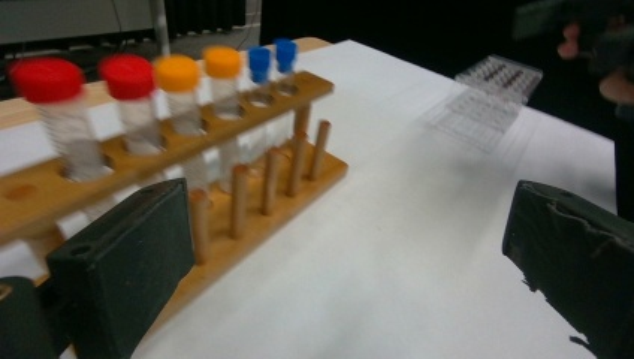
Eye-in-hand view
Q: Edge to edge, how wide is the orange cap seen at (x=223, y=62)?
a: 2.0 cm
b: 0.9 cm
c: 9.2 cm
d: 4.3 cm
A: a
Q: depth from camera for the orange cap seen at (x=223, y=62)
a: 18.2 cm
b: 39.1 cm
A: a
